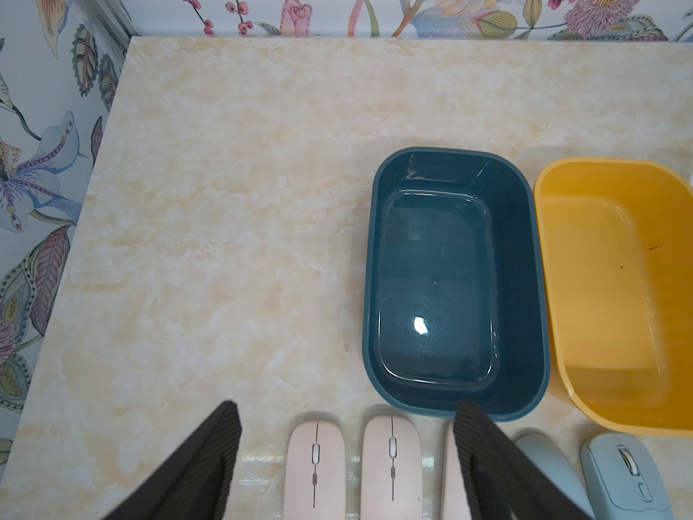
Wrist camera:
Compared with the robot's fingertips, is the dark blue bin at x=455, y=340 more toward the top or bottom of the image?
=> top
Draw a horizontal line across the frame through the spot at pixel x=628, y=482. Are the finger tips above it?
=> yes
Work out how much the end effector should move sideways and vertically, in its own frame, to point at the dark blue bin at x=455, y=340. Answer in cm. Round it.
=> 11 centimetres to the right, then 13 centimetres down
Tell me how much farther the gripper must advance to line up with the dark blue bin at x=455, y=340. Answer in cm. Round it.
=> about 18 centimetres
